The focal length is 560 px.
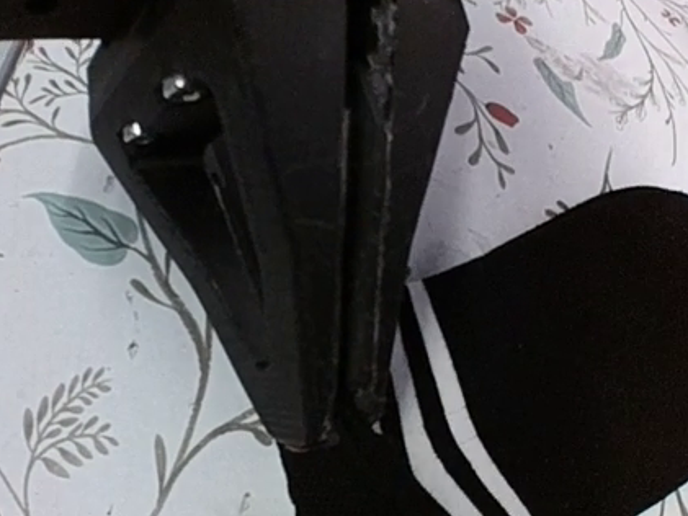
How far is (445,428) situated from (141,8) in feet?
0.325

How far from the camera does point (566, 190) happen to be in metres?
0.157

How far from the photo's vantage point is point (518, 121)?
16.6 cm

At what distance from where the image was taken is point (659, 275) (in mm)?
140

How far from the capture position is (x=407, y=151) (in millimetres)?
88

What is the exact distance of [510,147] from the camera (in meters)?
0.160

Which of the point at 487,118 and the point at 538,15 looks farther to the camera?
the point at 538,15

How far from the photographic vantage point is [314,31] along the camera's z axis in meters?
0.072

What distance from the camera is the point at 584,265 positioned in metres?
0.138

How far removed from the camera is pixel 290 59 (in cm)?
7.0

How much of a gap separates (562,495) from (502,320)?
0.043 meters

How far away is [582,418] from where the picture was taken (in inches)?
4.68

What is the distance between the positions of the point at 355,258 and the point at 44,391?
7.5cm

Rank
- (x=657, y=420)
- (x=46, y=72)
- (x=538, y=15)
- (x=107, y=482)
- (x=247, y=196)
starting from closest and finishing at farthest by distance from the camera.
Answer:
(x=247, y=196) < (x=107, y=482) < (x=657, y=420) < (x=46, y=72) < (x=538, y=15)

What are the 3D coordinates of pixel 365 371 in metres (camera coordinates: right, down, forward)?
(0.004, 0.019, 0.094)

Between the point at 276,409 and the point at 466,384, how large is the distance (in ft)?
0.153

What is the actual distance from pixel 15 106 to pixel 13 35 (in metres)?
0.062

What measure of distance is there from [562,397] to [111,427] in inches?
3.99

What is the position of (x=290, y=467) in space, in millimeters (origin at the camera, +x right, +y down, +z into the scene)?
(-11, 41, 104)

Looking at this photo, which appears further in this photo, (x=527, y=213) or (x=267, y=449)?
(x=527, y=213)

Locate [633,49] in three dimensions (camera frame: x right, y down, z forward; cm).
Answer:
(12.1, -8.8, 20.1)

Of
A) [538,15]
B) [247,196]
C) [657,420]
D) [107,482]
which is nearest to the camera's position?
[247,196]

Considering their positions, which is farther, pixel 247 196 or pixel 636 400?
pixel 636 400
